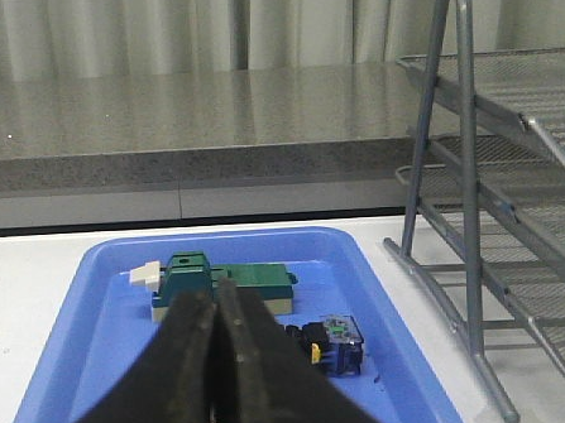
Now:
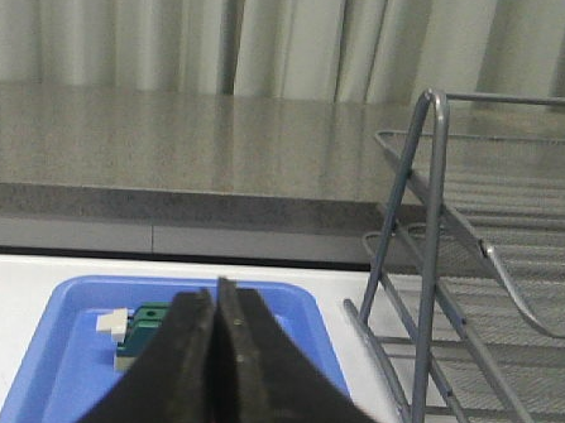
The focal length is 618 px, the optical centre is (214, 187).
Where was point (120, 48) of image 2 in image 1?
[131, 35]
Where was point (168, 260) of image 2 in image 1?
[198, 223]
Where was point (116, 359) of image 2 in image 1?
[153, 310]
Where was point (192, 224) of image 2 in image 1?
[218, 182]
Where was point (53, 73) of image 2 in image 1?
[67, 69]
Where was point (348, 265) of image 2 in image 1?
[384, 210]
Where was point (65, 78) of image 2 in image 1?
[79, 73]
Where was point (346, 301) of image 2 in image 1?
[386, 240]
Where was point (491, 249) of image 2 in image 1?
[533, 120]
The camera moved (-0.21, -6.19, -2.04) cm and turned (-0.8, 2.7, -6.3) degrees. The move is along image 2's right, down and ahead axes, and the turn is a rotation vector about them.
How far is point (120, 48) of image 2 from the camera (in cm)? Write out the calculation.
Same point in image 1: (131, 35)
Lens distortion: small
With the camera's turn undone = (131, 35) rotated by (0.8, -2.7, 6.3) degrees = (119, 15)
Shift in y = 15 − 48 = -33 px
Pixels from centre = 15 − 187 = -172 px
Depth = (focal length × move down − pixels from centre × move ahead) / shift = (618 × (-6.19) − (-172) × (-2.04)) / (-33) = (-3825.42 − 350.88) / (-33) = -4176.3 / (-33) = 126.6 cm
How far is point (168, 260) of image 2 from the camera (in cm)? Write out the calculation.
Same point in image 1: (198, 223)
Lens distortion: small
With the camera's turn undone = (198, 223) rotated by (0.8, -2.7, 6.3) degrees = (165, 211)
Shift in y = 211 − 260 = -49 px
Pixels from centre = 211 − 187 = 24 px
Depth = (focal length × move down − pixels from centre × move ahead) / shift = (618 × (-6.19) − 24 × (-2.04)) / (-49) = (-3825.42 − (-48.96)) / (-49) = -3776.46 / (-49) = 77.1 cm
